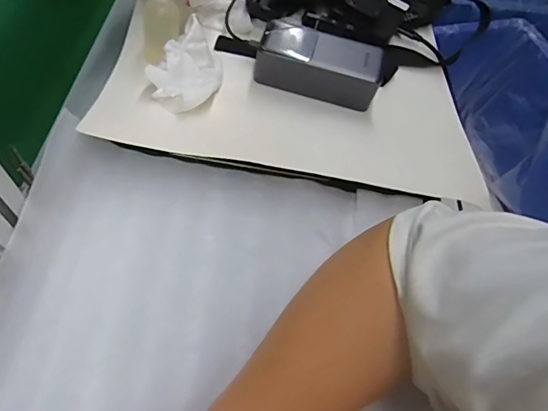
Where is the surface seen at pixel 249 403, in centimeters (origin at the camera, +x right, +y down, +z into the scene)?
(-1.8, 12.8, 30.0)

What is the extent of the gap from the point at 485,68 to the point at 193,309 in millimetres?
791

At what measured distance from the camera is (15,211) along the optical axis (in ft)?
1.017

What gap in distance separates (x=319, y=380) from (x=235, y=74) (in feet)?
1.042

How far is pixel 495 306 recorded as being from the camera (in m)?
0.228

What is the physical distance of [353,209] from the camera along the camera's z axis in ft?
1.333

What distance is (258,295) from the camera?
35.6cm

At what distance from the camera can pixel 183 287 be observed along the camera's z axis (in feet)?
1.142

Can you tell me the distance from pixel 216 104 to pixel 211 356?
0.234m

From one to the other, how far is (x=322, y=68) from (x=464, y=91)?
0.586 meters

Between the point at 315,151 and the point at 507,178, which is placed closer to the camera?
the point at 315,151

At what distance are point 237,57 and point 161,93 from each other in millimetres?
123

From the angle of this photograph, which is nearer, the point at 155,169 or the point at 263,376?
the point at 263,376

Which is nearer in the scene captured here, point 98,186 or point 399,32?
point 98,186

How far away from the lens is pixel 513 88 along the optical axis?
84.3 cm

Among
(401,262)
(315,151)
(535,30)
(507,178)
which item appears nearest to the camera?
(401,262)

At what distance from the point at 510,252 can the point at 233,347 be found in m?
0.194

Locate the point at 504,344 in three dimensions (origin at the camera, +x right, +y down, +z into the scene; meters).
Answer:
(0.103, 0.061, 0.215)

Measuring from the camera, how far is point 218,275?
1.170 feet

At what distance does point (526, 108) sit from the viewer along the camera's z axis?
2.733 feet

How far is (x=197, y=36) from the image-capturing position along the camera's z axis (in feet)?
1.435

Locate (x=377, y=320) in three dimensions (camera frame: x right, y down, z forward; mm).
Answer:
(65, 73, 302)

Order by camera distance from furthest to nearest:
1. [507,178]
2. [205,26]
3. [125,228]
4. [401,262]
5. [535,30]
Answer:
1. [507,178]
2. [535,30]
3. [205,26]
4. [125,228]
5. [401,262]
